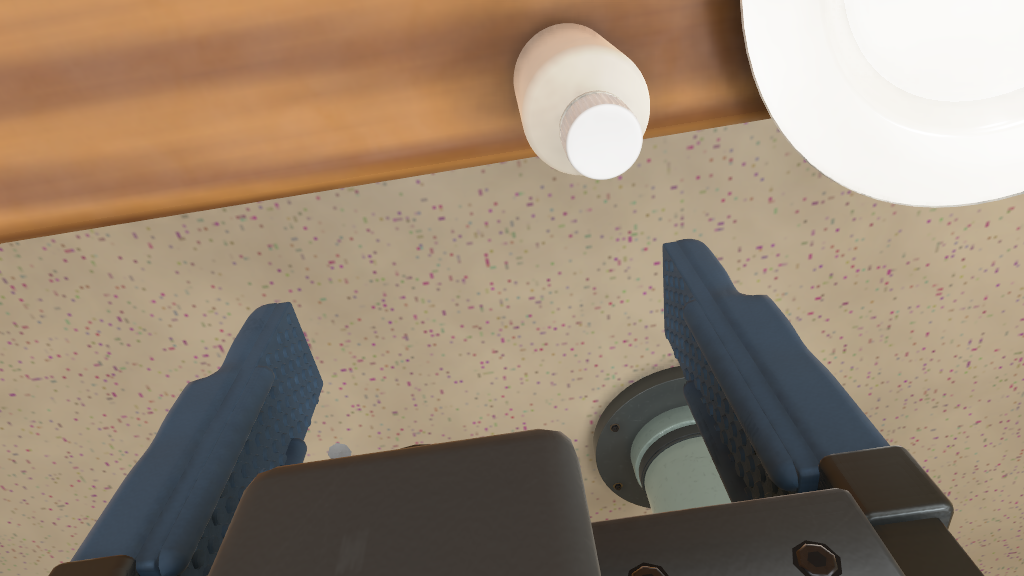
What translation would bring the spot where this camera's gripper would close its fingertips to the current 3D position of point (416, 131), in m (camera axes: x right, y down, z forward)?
(-0.041, -0.087, 0.143)

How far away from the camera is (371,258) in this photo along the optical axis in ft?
4.206

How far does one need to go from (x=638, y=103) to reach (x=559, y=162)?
0.118ft

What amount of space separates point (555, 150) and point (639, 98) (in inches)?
1.41

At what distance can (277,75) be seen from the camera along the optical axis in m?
0.285

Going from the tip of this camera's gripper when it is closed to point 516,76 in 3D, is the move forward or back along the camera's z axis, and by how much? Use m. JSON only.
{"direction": "forward", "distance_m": 0.111}

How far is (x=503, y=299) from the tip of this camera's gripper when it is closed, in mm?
1192

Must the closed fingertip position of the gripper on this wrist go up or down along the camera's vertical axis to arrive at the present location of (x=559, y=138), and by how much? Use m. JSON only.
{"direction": "up", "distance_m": 0.062}

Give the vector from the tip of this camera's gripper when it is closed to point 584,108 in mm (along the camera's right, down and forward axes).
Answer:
(31, -66, 36)

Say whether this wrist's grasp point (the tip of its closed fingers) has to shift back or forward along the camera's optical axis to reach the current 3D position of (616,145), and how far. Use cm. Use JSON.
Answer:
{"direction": "forward", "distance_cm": 3.9}

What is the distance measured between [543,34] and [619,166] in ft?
0.326

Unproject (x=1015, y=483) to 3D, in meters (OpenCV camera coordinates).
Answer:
(1.483, 0.576, 1.752)

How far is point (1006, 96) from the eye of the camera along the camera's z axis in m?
0.300

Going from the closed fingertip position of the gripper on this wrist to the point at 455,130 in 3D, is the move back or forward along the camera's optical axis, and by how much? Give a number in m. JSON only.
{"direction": "forward", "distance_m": 0.144}

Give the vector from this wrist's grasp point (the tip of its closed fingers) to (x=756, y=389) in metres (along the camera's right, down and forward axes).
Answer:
(0.049, 0.009, -0.058)

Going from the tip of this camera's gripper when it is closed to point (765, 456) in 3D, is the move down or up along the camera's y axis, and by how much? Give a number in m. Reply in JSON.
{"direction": "down", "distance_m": 0.018}

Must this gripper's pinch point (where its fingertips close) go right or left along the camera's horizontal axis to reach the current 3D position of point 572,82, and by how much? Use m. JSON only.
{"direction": "right", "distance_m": 0.029}

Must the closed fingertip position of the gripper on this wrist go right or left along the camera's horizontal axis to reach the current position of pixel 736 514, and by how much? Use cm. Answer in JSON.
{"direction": "right", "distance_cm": 3.4}

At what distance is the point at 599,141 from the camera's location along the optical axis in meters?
0.196

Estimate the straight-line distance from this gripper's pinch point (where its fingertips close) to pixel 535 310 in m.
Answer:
1.213
